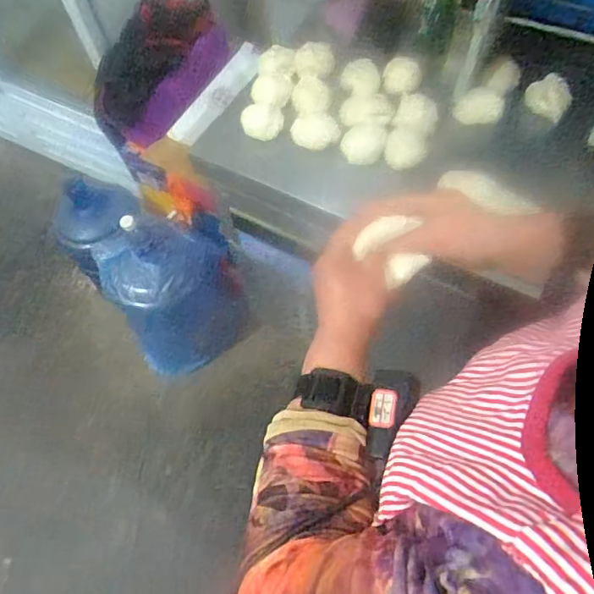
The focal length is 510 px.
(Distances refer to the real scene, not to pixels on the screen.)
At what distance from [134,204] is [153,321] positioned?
1.157 ft

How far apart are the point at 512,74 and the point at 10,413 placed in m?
1.56

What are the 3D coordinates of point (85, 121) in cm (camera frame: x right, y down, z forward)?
(-64.3, -53.4, 156.2)

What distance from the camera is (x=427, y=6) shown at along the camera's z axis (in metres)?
0.86

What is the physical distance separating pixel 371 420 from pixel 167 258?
881 millimetres

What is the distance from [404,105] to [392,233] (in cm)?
43.9

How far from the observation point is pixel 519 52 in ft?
2.62

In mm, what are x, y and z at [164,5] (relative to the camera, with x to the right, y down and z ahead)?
(-303, -667, 1174)

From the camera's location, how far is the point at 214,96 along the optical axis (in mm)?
1169

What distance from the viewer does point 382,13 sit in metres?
1.05

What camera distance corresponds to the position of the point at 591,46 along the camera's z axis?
31.09 inches

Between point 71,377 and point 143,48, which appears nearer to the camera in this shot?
point 143,48

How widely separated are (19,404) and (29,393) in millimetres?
40

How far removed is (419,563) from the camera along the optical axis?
0.23m

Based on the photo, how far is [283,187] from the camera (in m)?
0.80

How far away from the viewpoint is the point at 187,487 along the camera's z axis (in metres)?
1.51

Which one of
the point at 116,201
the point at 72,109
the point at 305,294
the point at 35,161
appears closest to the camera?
the point at 305,294

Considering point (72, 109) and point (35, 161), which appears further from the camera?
point (35, 161)

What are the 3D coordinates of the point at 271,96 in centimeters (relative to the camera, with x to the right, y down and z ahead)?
(-4.5, -35.1, 89.5)

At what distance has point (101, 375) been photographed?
1617 mm

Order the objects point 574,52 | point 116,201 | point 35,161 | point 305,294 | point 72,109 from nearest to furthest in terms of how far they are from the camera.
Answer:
1. point 574,52
2. point 305,294
3. point 116,201
4. point 72,109
5. point 35,161

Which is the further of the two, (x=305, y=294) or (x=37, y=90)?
(x=37, y=90)

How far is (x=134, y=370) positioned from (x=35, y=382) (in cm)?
28.8
